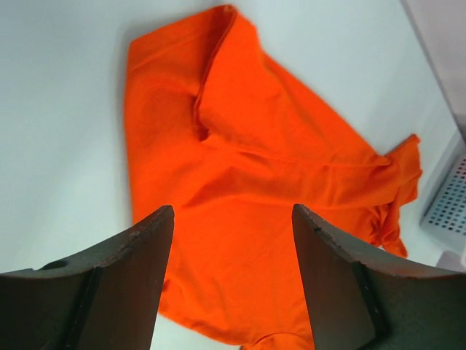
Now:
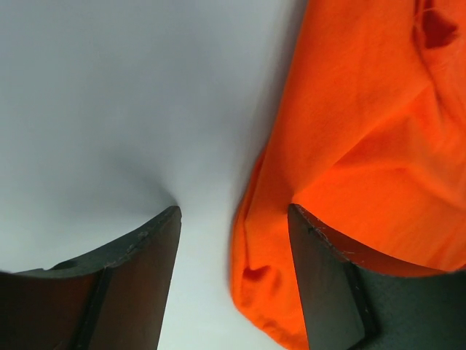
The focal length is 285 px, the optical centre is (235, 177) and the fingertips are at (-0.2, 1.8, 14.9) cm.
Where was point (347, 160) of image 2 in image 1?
[195, 202]
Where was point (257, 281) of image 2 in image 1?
[167, 292]
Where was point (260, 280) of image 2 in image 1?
[169, 291]
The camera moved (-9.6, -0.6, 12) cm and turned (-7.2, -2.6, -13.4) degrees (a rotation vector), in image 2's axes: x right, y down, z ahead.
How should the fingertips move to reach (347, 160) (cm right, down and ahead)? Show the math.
In image 1: (195, 202)
Lens distortion: small
Corrected for the turn = (195, 202) rotated by (7.2, 2.6, 13.4) degrees = (208, 158)
Shift in x = 208 - 347 = -139 px
Pixels from centre = 208 - 235 = -27 px
Depth = (focal length × move right - pixels from centre × move ahead) / shift = (285 × (-9.6) - (-27) × 12) / (-139) = (-2736 - (-324)) / (-139) = -2412 / (-139) = 17.4 cm
Right of the camera = (x - centre x) × depth / focal length = (347 - 235) × 17.4 / 285 = 6.8 cm
Down from the camera = (y - centre y) × depth / focal length = (160 - 177) × 17.4 / 285 = -1.0 cm
Offset = (right, down, depth) - fingertips = (6.8, -1.0, 17.4) - (-0.2, 1.8, 14.9) = (7.0, -2.8, 2.5) cm
Between the fingers? no
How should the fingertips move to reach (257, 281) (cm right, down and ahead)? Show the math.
In image 1: (167, 292)
Lens distortion: small
Corrected for the turn = (167, 292) rotated by (7.2, 2.6, 13.4) degrees = (163, 235)
Shift in x = 163 - 257 = -94 px
Pixels from centre = 163 - 235 = -72 px
Depth = (focal length × move right - pixels from centre × move ahead) / shift = (285 × (-9.6) - (-72) × 12) / (-94) = (-2736 - (-864)) / (-94) = -1872 / (-94) = 19.9 cm
Right of the camera = (x - centre x) × depth / focal length = (257 - 235) × 19.9 / 285 = 1.5 cm
Down from the camera = (y - centre y) × depth / focal length = (281 - 177) × 19.9 / 285 = 7.3 cm
Offset = (right, down, depth) - fingertips = (1.5, 7.3, 19.9) - (-0.2, 1.8, 14.9) = (1.7, 5.5, 5.0) cm
Between the fingers? no
